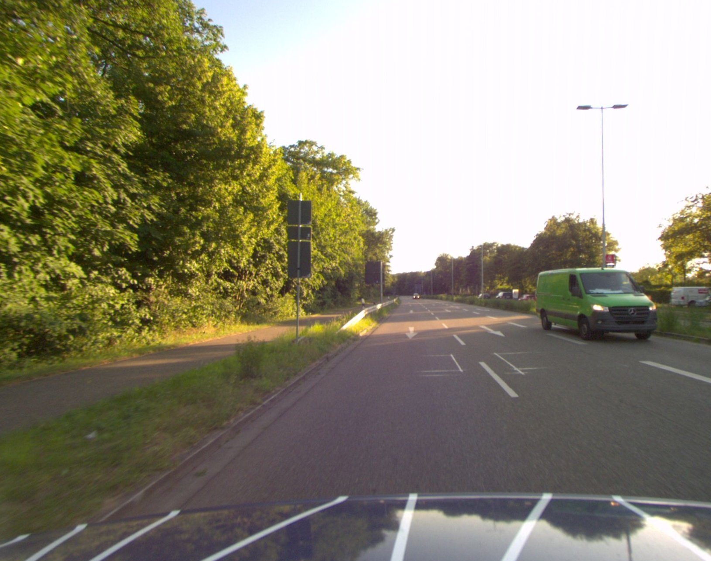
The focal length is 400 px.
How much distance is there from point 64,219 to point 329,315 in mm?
18983

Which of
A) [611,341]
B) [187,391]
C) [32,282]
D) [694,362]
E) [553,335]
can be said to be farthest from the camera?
[553,335]

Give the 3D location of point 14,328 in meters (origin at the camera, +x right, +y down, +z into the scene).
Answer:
(-6.52, 0.97, 8.85)

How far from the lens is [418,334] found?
16.1 meters

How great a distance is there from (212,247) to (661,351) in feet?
43.6

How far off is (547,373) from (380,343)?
674 centimetres

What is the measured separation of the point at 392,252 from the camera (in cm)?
6436

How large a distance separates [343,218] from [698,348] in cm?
2581

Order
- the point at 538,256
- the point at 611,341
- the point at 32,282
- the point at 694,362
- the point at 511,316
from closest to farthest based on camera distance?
the point at 694,362
the point at 32,282
the point at 611,341
the point at 511,316
the point at 538,256

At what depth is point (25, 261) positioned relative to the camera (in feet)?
31.2

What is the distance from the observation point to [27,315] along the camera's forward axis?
375 inches

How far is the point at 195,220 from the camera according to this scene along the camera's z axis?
1483 cm

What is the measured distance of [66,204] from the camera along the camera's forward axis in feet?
33.6

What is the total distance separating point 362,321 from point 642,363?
13393mm

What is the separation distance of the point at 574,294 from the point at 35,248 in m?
14.4

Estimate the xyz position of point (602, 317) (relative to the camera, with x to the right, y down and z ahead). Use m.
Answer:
(7.74, 1.14, 11.29)

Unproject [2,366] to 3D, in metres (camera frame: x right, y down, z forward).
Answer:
(-6.79, 1.72, 8.91)

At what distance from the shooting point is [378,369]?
8885mm

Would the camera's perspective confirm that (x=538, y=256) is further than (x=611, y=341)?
Yes

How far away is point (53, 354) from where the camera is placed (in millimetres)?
9927

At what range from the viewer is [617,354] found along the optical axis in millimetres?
9229
